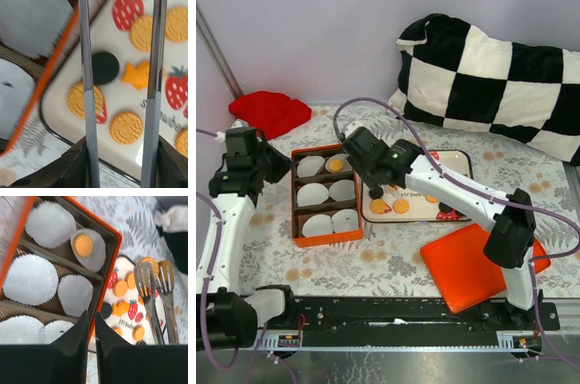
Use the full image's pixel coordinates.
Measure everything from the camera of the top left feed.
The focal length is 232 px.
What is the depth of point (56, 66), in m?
0.30
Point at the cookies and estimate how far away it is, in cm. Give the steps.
Location: (126, 127)
Opposite edges: (126, 111), (126, 145)
Span in the image = 145 - 111 = 34 px
True span ≈ 4.9 cm
Distance = focal length * true span / span in the image = 232 * 4.9 / 34 = 33.4 cm
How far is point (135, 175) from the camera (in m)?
0.36
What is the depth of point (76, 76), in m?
0.31
